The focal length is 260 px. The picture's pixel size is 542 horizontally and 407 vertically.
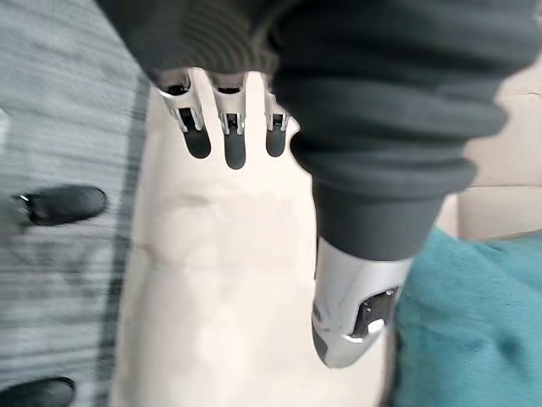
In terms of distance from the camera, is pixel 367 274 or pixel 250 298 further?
pixel 250 298

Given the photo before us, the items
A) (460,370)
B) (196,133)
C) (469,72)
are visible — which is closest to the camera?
(469,72)

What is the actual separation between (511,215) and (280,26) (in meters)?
0.646

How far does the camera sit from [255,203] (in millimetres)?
243

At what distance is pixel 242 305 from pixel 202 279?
0.141 feet

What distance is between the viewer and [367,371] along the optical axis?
29.0cm

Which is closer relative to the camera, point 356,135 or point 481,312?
point 356,135

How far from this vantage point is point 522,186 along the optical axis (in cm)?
50.6

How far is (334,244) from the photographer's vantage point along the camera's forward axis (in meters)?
0.066

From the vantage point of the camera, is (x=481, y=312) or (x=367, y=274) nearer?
(x=367, y=274)

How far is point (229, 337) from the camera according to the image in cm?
22.5

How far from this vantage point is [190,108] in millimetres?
131

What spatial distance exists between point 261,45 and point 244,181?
0.603ft

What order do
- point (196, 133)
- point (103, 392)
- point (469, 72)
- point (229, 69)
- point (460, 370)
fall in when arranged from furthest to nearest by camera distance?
1. point (103, 392)
2. point (460, 370)
3. point (196, 133)
4. point (229, 69)
5. point (469, 72)

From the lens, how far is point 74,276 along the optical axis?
1.623 feet

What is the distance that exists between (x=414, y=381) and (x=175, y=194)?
0.362 meters

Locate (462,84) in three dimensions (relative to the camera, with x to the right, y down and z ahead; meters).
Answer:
(0.036, -0.024, 0.049)

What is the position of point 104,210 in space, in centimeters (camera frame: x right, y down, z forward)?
(-35.2, 0.2, 52.4)

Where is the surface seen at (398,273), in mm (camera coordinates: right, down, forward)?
(32, 17, 67)

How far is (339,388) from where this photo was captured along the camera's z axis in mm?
267

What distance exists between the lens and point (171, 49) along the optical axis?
7.4 centimetres

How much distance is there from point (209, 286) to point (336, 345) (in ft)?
0.545

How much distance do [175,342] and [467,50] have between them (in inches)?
10.58
